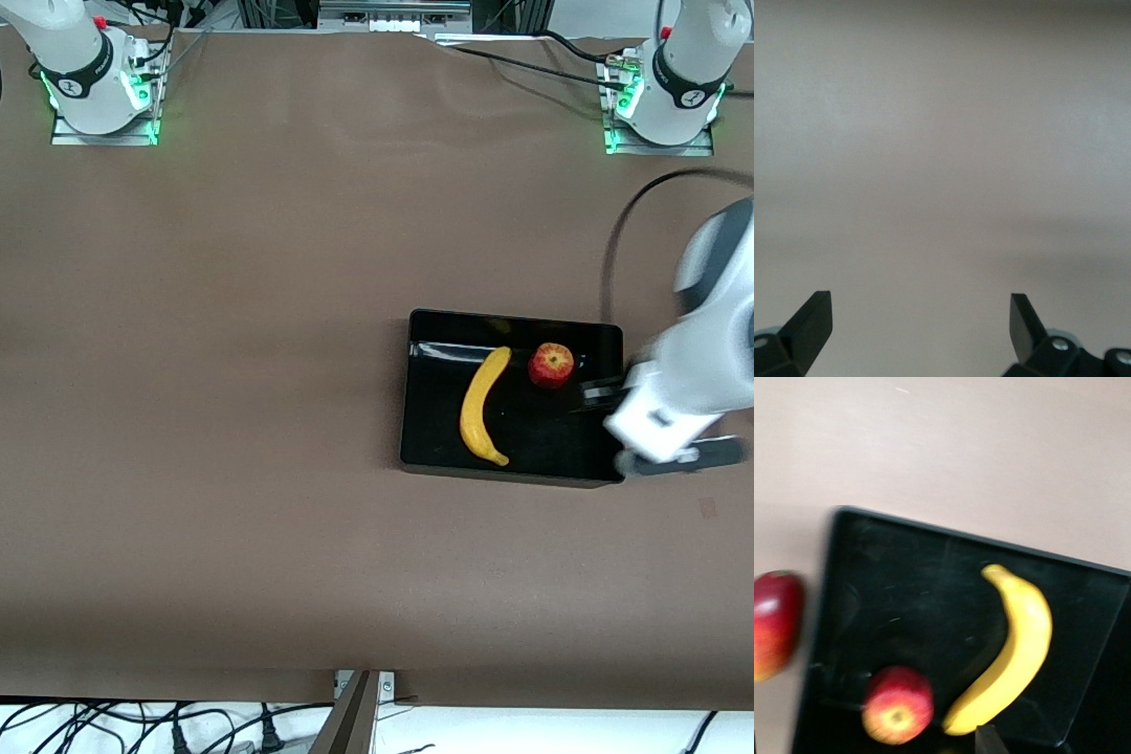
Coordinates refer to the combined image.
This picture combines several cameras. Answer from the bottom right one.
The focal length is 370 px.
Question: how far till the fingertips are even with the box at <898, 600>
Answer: About 23.7 centimeters.

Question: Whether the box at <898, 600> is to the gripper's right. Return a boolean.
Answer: True

